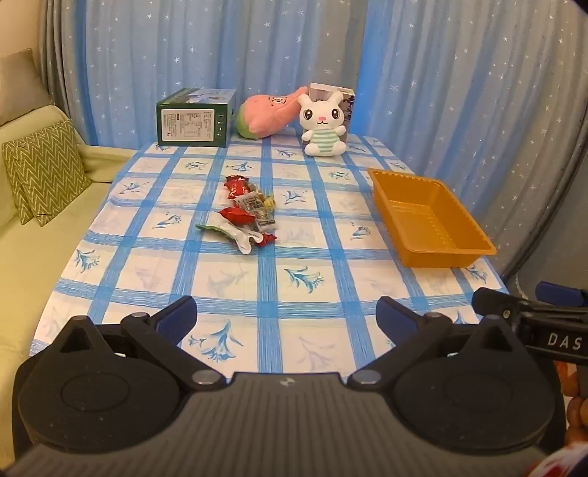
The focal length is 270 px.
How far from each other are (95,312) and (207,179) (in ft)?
1.264

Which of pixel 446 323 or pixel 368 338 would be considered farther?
pixel 368 338

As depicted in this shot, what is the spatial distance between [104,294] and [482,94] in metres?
1.324

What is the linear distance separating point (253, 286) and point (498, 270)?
147.8cm

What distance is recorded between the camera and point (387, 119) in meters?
0.962

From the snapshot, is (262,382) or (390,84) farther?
(390,84)

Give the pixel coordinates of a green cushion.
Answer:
[43,173]

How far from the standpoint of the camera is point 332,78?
2.806 feet

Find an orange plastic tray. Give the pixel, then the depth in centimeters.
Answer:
(466, 235), 48.9 centimeters

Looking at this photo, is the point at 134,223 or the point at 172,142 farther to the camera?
the point at 172,142

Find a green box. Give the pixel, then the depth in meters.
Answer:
(193, 121), 0.684 meters

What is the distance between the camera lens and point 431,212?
61.0 cm

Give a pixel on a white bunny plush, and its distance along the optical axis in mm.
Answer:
(323, 123), 706 mm

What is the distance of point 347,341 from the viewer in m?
0.330

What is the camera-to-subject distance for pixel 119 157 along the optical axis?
3.583ft

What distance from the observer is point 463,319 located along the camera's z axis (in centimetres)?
36.5

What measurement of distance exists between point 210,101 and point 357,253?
566 millimetres

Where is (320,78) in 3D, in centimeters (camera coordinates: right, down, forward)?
(11.9, -54.6, 86.4)

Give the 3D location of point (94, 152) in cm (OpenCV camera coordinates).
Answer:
(-96.2, -40.1, 108.6)

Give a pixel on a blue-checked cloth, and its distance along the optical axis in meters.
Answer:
(294, 279), 0.407 meters

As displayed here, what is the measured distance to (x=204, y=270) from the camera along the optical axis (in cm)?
39.5

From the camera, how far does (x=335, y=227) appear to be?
20.49 inches

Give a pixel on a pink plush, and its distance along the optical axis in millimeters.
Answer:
(270,115), 756 millimeters
